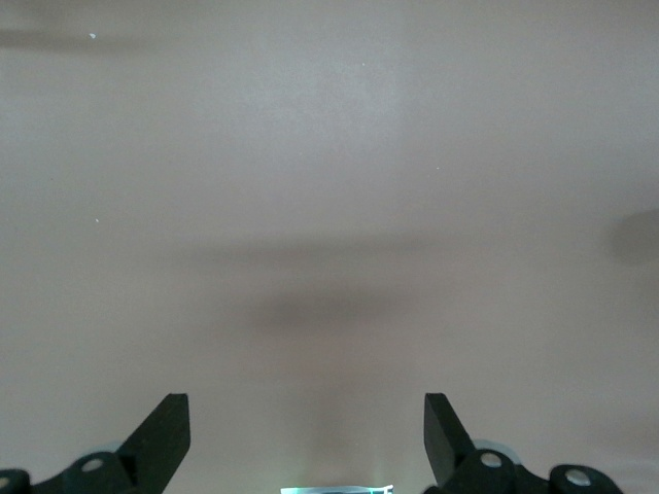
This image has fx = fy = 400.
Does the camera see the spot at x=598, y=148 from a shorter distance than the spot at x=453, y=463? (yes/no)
No
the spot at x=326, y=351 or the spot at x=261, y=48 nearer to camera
The spot at x=261, y=48
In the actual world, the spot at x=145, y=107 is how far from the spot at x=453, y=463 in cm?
57.0 cm
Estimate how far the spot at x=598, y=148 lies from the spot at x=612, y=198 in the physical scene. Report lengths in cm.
7.7 cm
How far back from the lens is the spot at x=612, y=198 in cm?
58.3 cm
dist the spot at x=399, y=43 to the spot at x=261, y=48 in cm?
18.2 cm
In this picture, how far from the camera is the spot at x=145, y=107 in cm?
53.5 cm
